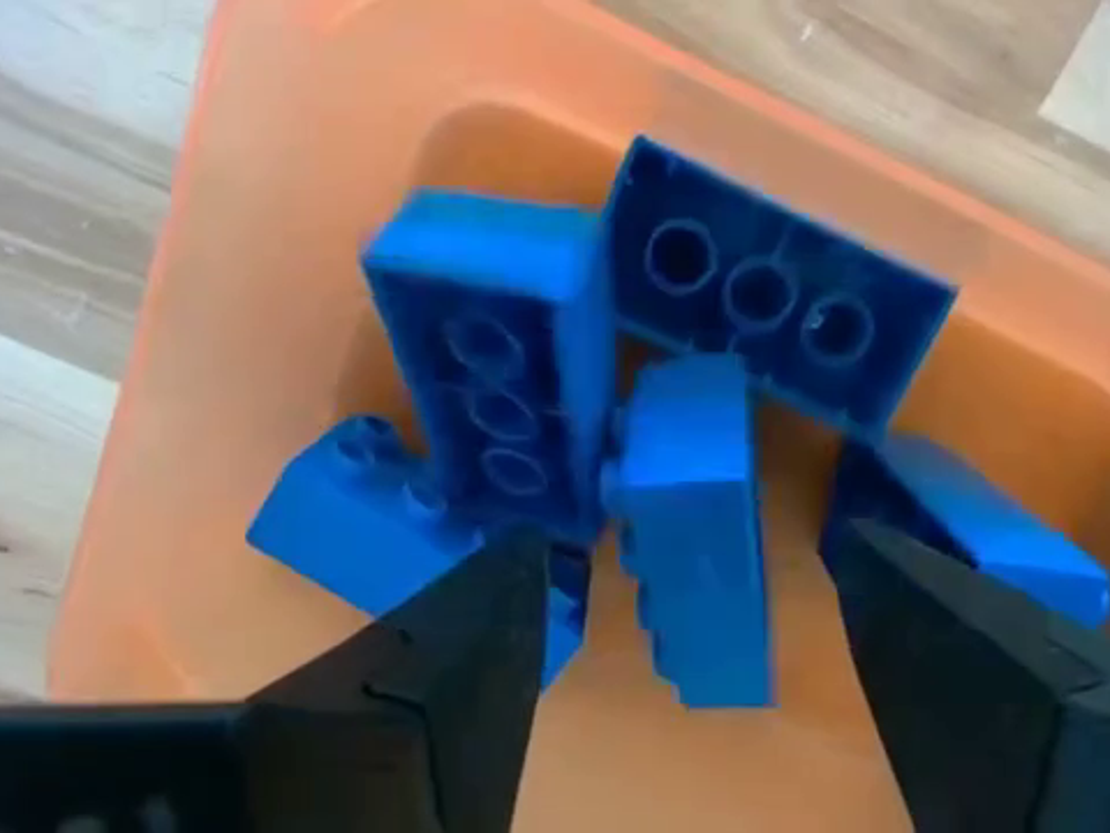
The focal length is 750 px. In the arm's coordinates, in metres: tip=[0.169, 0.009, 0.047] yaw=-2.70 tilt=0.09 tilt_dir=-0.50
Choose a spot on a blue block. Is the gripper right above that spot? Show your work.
Blue block: at (741, 278)
Spot straight below the gripper: (701, 539)
Gap right in the image: about 0.006 m
Gap up in the image: about 0.035 m
Image right, in the arm's axes = (cos(yaw), sin(yaw)) = (cos(-2.70), sin(-2.70)) = (-0.904, -0.427)
Image up, in the arm's axes = (-sin(yaw), cos(yaw)) = (0.427, -0.904)
Move = gap right * image right + gap up * image up = 0.006 * (-0.904, -0.427) + 0.035 * (0.427, -0.904) = (0.010, -0.034) m
Goal = tip + move = (0.169, 0.009) + (0.010, -0.034) = (0.179, -0.025) m
Length of the move = sqrt(0.010^2 + (-0.034)^2) = 0.035 m
Lined up (within 0.02 m)? 0.035 >= 0.02, so no
